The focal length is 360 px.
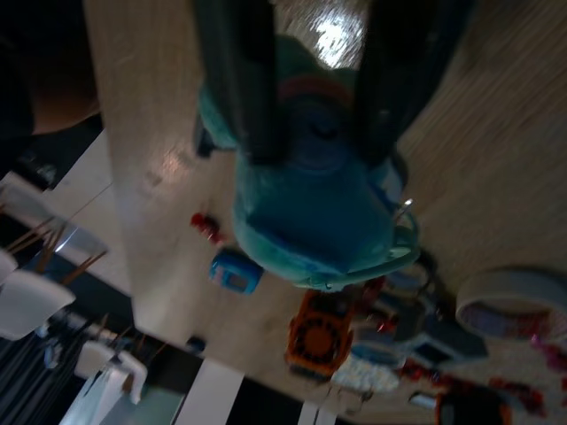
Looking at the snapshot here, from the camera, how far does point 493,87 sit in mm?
197

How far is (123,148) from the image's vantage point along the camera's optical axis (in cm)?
33.8

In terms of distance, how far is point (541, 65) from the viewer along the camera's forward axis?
0.181 meters

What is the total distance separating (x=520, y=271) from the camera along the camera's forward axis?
0.999 ft

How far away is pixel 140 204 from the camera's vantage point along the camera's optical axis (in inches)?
16.18

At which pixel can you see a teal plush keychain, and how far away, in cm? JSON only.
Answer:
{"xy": [310, 221], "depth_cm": 9.0}

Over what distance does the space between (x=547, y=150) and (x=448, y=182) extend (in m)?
0.060

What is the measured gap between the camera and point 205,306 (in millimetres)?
617

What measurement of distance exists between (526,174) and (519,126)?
4.0 centimetres

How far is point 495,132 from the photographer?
8.52 inches

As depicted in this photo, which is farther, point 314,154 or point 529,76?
point 529,76

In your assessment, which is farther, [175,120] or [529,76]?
[175,120]

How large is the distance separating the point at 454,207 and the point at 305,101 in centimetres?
22.4

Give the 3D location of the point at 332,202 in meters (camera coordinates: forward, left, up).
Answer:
(0.090, -0.012, 0.002)

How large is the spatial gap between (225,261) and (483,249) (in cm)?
26.7

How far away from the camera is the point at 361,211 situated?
9.4 centimetres

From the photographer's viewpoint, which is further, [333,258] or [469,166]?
[469,166]

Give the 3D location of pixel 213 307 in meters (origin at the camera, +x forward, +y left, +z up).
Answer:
(0.606, 0.118, -0.168)
